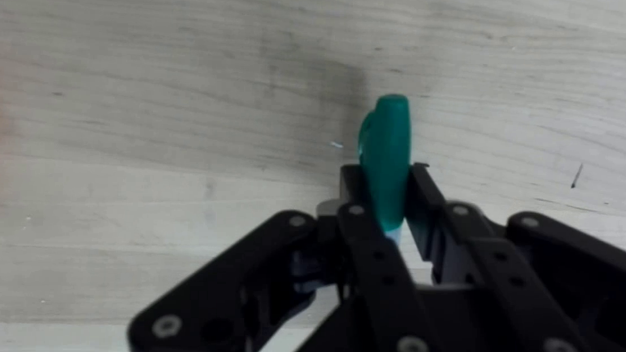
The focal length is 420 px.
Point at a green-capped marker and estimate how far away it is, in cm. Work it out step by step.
Location: (384, 136)
Edge pixels: (360, 163), (409, 163)
Span in pixels = 409 − 360 = 49 px
Real span ≈ 1.8 cm
Depth = focal length × real span / span in pixels = 420 × 1.8 / 49 = 15.4 cm
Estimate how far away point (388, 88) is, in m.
0.176
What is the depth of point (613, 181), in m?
0.217
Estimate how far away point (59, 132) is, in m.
0.162
